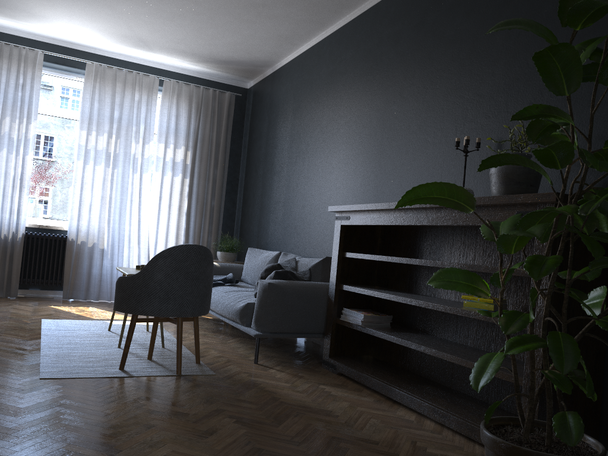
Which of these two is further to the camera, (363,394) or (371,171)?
(371,171)

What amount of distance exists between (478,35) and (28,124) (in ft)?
16.0

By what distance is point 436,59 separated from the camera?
3.64 metres

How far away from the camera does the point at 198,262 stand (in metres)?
3.26

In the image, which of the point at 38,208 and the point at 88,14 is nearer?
the point at 88,14

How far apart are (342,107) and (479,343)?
8.55 ft

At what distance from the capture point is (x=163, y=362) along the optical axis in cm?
350

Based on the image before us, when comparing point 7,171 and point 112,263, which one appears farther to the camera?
point 112,263

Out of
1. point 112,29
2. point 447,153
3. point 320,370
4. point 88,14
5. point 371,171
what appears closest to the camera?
point 447,153

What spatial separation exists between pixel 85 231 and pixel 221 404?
13.6 ft

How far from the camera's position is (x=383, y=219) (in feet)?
10.8

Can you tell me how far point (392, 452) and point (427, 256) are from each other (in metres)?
1.49

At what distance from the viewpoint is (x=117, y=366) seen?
3.31 m

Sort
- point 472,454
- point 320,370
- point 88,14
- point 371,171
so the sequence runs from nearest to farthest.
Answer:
point 472,454 → point 320,370 → point 371,171 → point 88,14

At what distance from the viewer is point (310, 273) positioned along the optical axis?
166 inches

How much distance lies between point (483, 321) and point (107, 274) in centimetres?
466

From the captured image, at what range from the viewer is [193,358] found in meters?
3.70

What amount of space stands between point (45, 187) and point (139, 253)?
4.50ft

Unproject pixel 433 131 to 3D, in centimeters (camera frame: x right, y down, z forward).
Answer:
(88, -72, 360)

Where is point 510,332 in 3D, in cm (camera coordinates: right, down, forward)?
(64, 30, 165)

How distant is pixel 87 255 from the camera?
6.14m

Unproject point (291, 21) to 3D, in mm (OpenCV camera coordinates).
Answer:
(-122, -2060, 5052)

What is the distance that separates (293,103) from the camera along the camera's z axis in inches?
227
